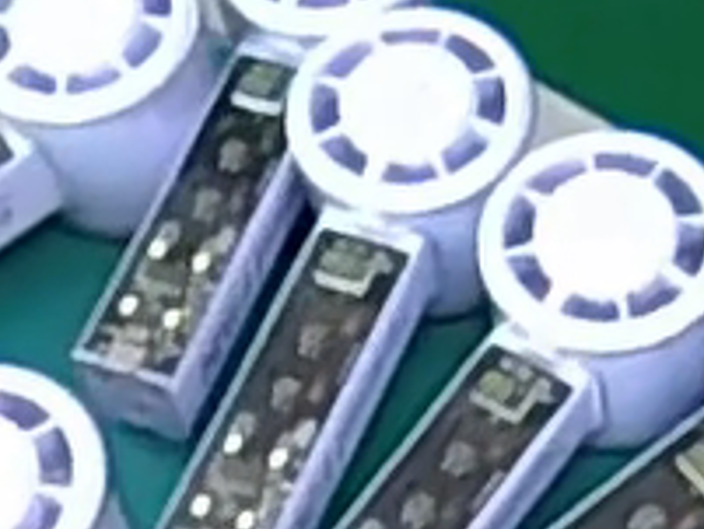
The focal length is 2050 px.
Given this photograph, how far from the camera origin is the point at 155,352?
48.7 cm

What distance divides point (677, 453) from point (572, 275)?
47 millimetres

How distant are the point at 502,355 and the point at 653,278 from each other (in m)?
0.04

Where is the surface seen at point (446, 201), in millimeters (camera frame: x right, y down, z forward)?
(22, -15, 482)

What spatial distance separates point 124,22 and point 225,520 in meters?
0.13

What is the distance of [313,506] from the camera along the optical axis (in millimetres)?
464

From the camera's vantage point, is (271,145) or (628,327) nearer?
(628,327)

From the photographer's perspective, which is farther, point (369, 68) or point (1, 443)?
point (369, 68)

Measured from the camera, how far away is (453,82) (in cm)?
48.8

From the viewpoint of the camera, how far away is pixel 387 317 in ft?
1.59

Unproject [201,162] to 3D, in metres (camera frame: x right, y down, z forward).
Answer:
(-0.036, -0.025, 0.514)

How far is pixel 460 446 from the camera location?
45.7 centimetres

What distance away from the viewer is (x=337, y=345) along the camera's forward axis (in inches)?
18.75

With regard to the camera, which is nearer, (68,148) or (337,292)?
(337,292)

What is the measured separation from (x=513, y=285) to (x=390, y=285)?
3.3 centimetres

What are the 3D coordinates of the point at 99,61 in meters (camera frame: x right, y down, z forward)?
(-0.059, -0.048, 0.504)

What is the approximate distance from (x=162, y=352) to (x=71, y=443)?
53 mm

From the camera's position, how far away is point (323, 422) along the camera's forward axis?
469 millimetres

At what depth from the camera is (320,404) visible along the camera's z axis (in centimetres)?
47.0

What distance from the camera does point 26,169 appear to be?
52.1 centimetres
